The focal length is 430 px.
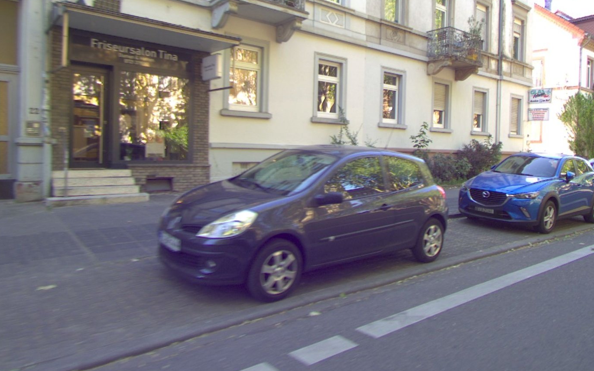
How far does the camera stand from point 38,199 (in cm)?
837

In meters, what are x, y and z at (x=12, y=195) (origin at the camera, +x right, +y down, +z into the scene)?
(-5.37, 0.17, 8.48)

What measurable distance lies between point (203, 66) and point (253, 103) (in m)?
1.73

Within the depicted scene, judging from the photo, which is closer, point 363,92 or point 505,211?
point 505,211

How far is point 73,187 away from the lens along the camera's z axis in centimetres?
832

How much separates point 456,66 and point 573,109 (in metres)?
12.8

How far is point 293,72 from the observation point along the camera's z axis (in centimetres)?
1197

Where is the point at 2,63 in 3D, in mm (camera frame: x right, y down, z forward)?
(-5430, -2174, 8101)

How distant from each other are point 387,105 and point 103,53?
1069cm

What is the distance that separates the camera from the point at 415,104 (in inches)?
603

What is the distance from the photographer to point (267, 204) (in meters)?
4.30

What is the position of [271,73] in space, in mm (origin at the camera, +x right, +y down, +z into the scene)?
(-666, -2923, 11498)

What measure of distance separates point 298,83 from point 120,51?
479 cm

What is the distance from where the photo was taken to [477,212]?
8.53 m

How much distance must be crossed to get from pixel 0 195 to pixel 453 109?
14.8m

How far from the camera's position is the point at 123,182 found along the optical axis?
9.14 m

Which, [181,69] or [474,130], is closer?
[181,69]

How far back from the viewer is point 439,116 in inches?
673

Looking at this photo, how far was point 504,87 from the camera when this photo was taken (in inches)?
738

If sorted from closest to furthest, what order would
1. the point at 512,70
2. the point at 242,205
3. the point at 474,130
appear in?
the point at 242,205 < the point at 474,130 < the point at 512,70

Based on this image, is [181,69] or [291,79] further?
[291,79]

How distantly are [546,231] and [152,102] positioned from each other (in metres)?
10.9

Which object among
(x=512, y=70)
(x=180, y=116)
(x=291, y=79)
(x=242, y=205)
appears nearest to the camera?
(x=242, y=205)
